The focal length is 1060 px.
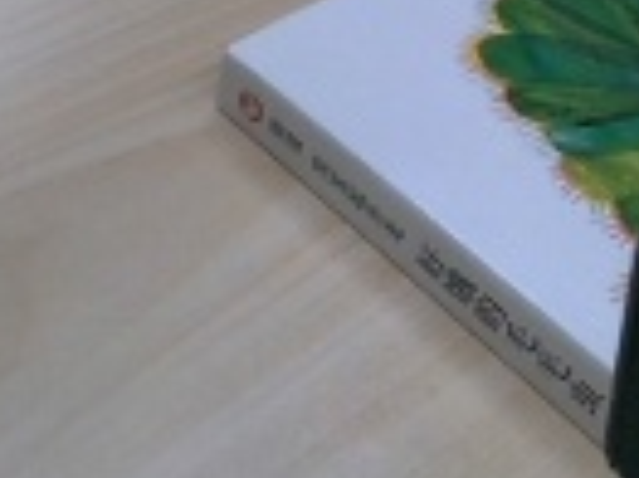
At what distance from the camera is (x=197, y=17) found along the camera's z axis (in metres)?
0.235

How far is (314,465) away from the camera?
0.173 metres

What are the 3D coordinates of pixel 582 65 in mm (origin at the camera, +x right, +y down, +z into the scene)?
(50, -34, 223)

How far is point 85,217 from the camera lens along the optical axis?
0.194m

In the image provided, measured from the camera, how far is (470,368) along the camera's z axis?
0.625 feet

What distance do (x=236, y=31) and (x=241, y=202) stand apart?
0.161ft

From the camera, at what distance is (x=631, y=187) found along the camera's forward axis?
0.665 ft

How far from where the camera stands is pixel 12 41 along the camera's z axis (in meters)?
0.219

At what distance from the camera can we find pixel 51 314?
18.0 cm

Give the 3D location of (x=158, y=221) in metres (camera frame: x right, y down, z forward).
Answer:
(-0.031, -0.003, 0.197)

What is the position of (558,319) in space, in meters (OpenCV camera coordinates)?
(0.037, 0.013, 0.181)

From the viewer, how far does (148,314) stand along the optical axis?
0.184 metres

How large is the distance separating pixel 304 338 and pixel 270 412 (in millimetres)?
16

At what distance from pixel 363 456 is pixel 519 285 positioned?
38 millimetres

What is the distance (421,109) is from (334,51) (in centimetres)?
2.2

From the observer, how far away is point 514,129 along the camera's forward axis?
0.207 m
